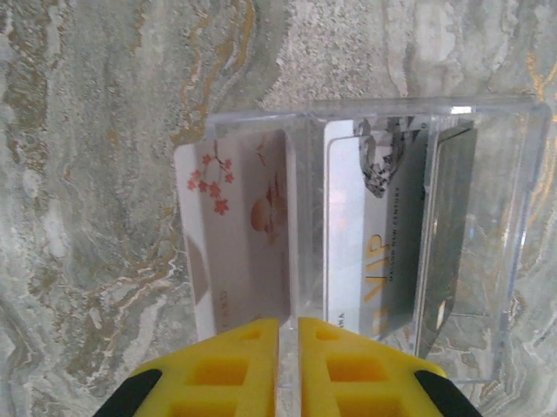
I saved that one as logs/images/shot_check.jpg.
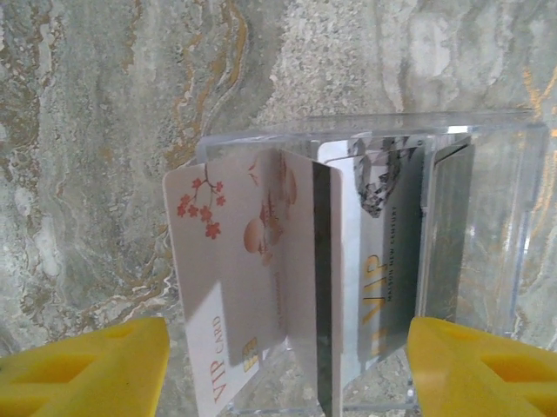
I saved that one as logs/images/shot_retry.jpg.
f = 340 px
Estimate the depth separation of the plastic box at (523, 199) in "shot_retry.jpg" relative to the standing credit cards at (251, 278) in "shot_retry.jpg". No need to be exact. 3 cm
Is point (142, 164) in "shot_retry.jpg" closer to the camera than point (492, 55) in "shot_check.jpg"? no
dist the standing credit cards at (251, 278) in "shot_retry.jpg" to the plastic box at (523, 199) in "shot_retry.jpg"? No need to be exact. 12 cm
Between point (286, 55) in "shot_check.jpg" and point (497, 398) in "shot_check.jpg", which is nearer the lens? point (286, 55) in "shot_check.jpg"
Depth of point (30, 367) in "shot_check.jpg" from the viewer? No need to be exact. 25 cm
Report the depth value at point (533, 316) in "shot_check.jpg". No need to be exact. 16 cm
